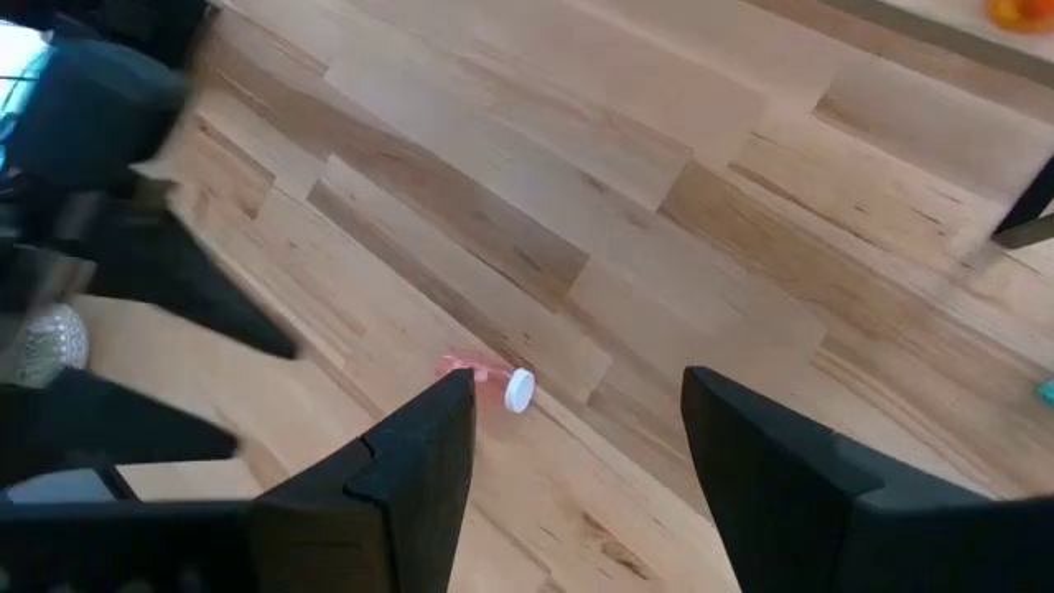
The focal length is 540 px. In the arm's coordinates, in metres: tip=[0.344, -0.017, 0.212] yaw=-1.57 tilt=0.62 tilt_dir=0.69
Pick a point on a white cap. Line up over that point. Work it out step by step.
White cap: at (521, 381)
Spot straight below the gripper: (714, 366)
Gap right in the picture ≈ -0.115 m
Gap up in the picture ≈ -0.011 m
Picture right, in the arm's axes = (cos(yaw), sin(yaw)) = (cos(-1.57), sin(-1.57)) = (0.001, -1.000)
Picture up, in the arm's axes = (-sin(yaw), cos(yaw)) = (1.000, 0.001)
Move = gap right · picture right + gap up · picture up = -0.115 · (0.001, -1.000) + (-0.011) · (1.000, 0.001) = (-0.011, 0.115) m
New position = tip + move = (0.344, -0.017) + (-0.011, 0.115) = (0.333, 0.098) m
Length of the move = √((-0.011)² + 0.115²) = 0.116 m
Lined up to begin with (within 0.02 m)? 0.116 ≥ 0.02, so no
